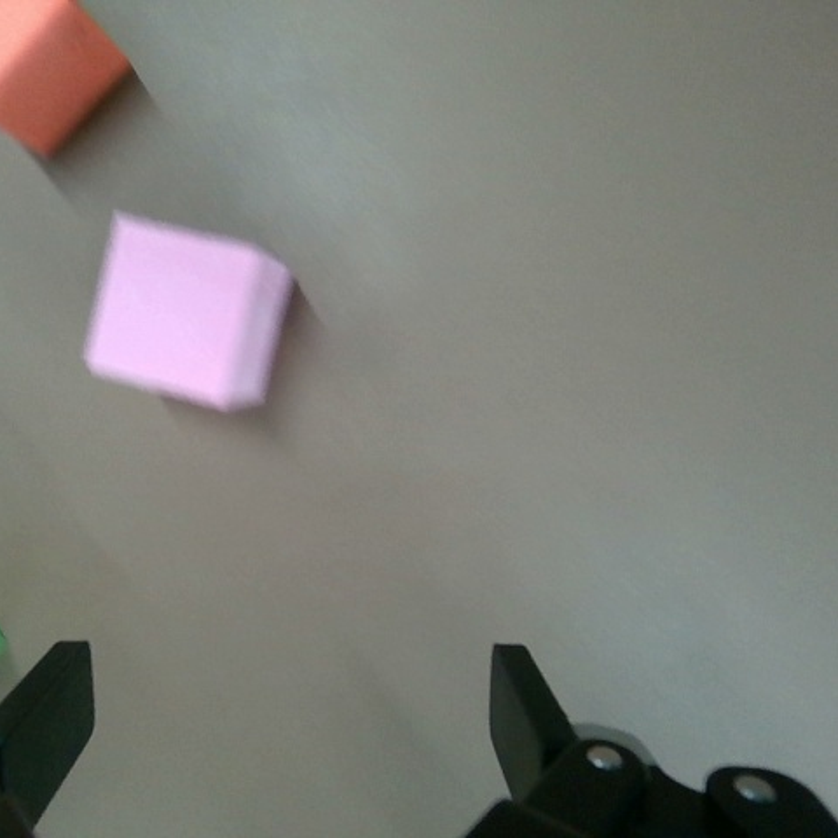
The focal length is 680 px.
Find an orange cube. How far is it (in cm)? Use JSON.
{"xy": [27, 65], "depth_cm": 27.7}
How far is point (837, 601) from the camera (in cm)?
30.2
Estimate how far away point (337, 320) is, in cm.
32.0
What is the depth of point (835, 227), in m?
0.29
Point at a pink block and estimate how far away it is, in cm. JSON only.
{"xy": [191, 304], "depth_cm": 26.8}
